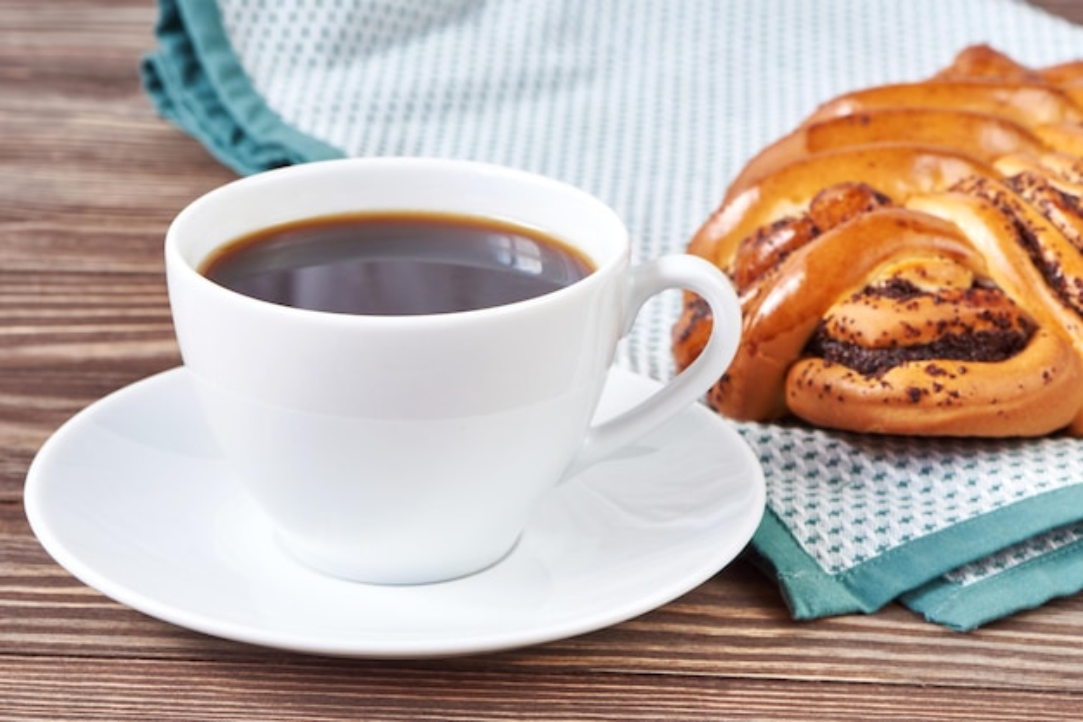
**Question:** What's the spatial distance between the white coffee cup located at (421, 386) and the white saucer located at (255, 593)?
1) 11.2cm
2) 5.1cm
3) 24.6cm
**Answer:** 2

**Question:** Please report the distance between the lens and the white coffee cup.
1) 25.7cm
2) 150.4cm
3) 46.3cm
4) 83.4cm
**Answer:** 3

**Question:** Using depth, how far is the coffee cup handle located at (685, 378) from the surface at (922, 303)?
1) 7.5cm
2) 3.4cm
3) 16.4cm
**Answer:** 1

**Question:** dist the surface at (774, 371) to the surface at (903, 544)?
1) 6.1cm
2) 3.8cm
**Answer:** 1

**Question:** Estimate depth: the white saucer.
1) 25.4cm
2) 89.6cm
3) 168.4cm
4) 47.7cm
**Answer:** 4

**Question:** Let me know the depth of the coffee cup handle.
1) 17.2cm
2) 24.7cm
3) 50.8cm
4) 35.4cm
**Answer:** 3

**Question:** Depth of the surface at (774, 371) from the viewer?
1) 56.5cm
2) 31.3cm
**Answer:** 1

